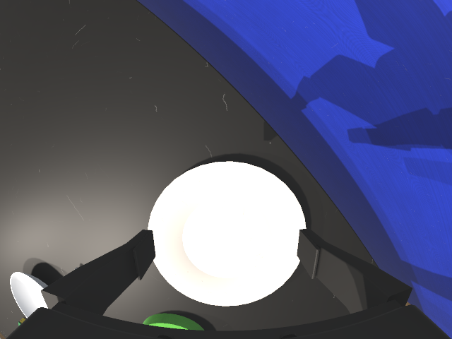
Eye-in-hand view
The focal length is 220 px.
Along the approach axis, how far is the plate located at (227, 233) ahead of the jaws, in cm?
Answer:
12.9
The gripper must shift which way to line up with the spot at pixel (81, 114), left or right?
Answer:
left
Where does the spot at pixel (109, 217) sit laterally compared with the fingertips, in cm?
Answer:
left by 16.1
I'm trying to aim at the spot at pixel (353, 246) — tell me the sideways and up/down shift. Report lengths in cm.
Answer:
right by 19.3, down by 8.1
